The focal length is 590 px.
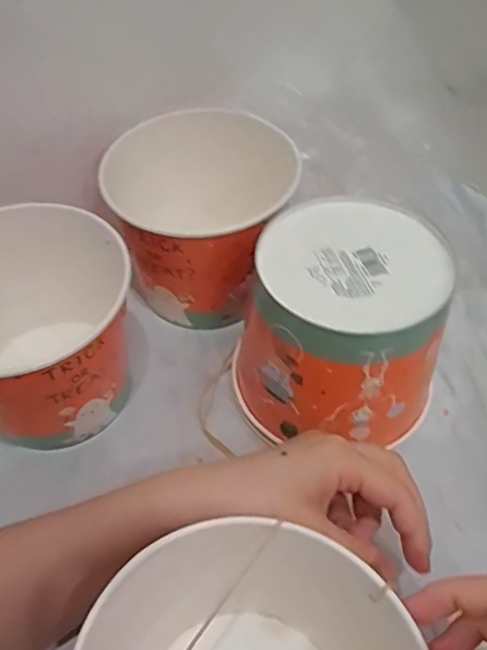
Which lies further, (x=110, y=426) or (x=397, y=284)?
(x=110, y=426)

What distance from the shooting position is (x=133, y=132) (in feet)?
1.708

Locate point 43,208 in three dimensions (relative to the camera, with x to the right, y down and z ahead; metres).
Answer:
(-0.161, -0.094, 0.467)

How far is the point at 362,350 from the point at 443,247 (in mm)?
102

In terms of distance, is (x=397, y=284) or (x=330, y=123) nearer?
(x=397, y=284)

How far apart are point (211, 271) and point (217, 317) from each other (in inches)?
2.86

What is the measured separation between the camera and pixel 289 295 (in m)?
0.387

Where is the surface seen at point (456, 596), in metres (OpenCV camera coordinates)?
(0.098, 0.126, 0.278)

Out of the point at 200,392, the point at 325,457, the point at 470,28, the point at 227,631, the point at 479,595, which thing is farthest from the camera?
the point at 470,28

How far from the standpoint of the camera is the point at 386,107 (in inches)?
21.18

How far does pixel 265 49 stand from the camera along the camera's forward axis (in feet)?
2.093

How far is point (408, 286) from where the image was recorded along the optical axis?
0.398 metres

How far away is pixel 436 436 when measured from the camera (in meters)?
0.485

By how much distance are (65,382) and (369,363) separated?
20.5 centimetres

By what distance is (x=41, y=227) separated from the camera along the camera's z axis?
474 mm

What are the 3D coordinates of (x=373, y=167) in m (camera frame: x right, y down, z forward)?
(0.113, -0.138, 0.541)

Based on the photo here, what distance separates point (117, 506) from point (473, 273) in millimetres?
398

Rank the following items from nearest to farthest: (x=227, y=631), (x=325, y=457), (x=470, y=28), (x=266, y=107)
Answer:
(x=325, y=457), (x=227, y=631), (x=266, y=107), (x=470, y=28)

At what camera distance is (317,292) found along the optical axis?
0.398 m

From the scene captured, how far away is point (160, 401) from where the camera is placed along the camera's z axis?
49.8 cm

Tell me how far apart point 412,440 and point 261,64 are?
412 millimetres

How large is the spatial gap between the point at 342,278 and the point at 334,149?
0.615ft

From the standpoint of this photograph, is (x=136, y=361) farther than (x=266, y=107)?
No
